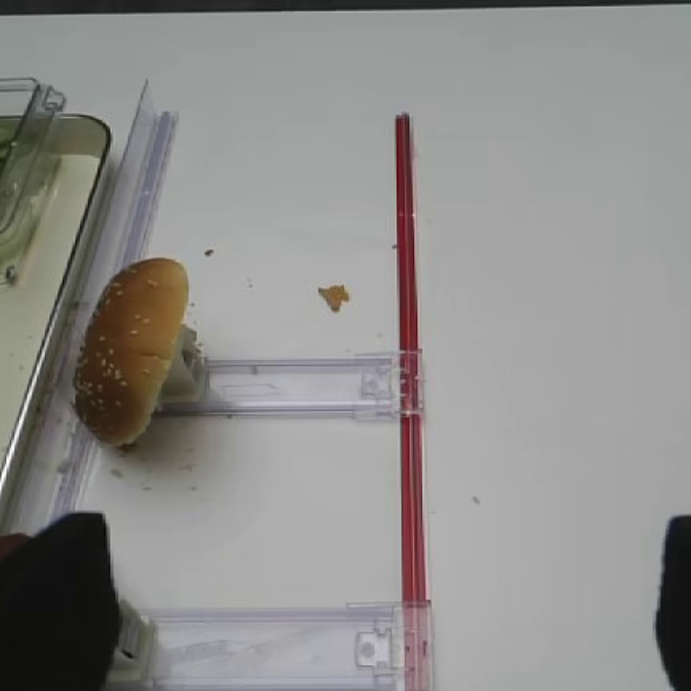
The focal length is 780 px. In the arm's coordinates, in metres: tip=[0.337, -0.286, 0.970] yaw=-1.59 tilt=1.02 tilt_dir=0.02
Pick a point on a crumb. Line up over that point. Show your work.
Crumb: at (333, 295)
Spot straight below the gripper: below the picture
Error right in the picture ~ -0.043 m
Error up in the picture ~ 0.249 m
Picture right, in the arm's axes = (cos(yaw), sin(yaw)) = (cos(-1.59), sin(-1.59)) = (-0.019, -1.000)
Picture up, in the arm's axes = (-sin(yaw), cos(yaw)) = (1.000, -0.019)
Move = error right * picture right + error up * picture up = -0.043 * (-0.019, -1.000) + 0.249 * (1.000, -0.019) = (0.250, 0.038) m
Target = tip + move = (0.337, -0.286) + (0.250, 0.038) = (0.587, -0.248) m
Distance to move = sqrt(0.250**2 + 0.038**2) = 0.253 m
Lined up before the move (within 0.02 m)? 0.253 >= 0.02, so no
